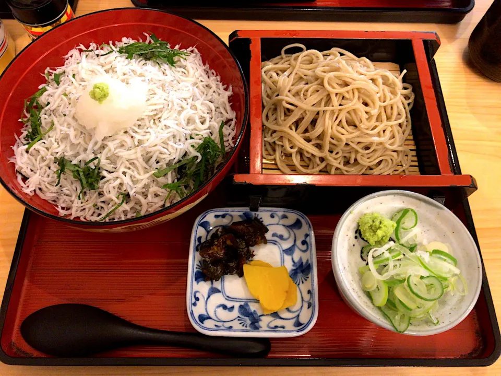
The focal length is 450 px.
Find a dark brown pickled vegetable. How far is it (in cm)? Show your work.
Position in the image: (231, 248)
Edges: (202, 272), (262, 222)
Size in pixels = √((262 - 202)² + (272 - 222)²) = 78 px
Actual size ≈ 5.8 cm
Distance = focal length · actual size / size in pixels = 450 · 5.8 / 78 = 33.5 cm
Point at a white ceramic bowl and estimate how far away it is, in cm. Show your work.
Position in the image: (430, 231)
Edges: (335, 230), (480, 285)
Size in pixels = √((480 - 335)² + (285 - 230)²) = 155 px
Actual size ≈ 10.7 cm
Distance = focal length · actual size / size in pixels = 450 · 10.7 / 155 = 31.1 cm
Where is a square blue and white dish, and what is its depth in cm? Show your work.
Position in the image: (233, 289)
Edges: (198, 330), (311, 226)
Size in pixels = √((311 - 198)² + (330 - 226)²) = 154 px
Actual size ≈ 11.4 cm
Distance = focal length · actual size / size in pixels = 450 · 11.4 / 154 = 33.3 cm
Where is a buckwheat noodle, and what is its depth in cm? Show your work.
Position in the image: (334, 114)
Edges: (262, 92), (407, 135)
Size in pixels = √((407 - 262)² + (135 - 92)²) = 151 px
Actual size ≈ 12.8 cm
Distance = focal length · actual size / size in pixels = 450 · 12.8 / 151 = 38.1 cm
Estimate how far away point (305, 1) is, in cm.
45.6
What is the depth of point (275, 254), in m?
0.35
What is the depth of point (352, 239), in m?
0.32
